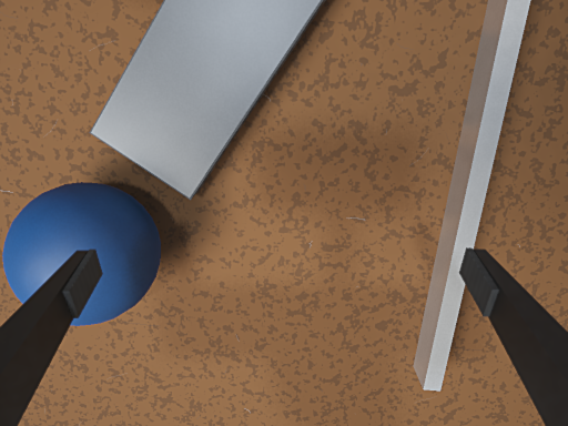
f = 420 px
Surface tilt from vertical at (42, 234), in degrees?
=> Around 54 deg
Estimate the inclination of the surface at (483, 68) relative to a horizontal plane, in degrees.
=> Around 90 deg
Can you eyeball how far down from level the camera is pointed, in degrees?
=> Around 73 deg
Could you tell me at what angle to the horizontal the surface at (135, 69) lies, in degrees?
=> Around 0 deg
